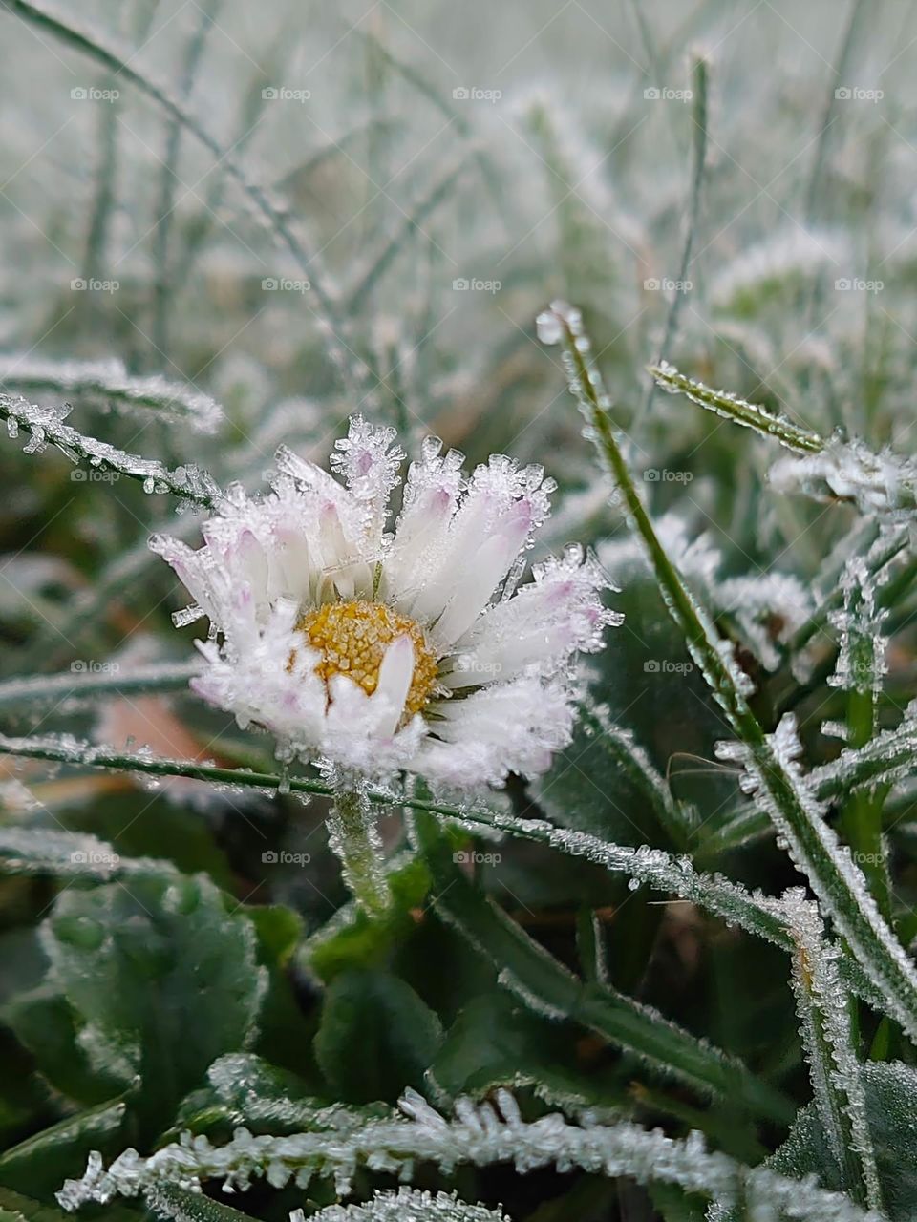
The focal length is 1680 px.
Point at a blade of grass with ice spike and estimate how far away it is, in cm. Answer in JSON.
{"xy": [581, 995], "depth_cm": 8.6}
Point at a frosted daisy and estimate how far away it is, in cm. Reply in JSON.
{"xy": [395, 615], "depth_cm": 8.7}
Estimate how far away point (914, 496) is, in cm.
8.1
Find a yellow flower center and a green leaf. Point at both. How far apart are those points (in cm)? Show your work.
Yellow flower center: at (367, 645), depth: about 8.4 cm
Green leaf: at (157, 982), depth: about 9.0 cm
Difference across the image: about 2.2 cm
Depth difference = 9.0 - 8.4 = 0.6 cm
Straight-line distance = sqrt(difference across the image^2 + depth difference^2) = sqrt(2.2^2 + 0.6^2) = 2.3 cm
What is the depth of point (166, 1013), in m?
0.09
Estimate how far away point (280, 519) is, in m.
0.08
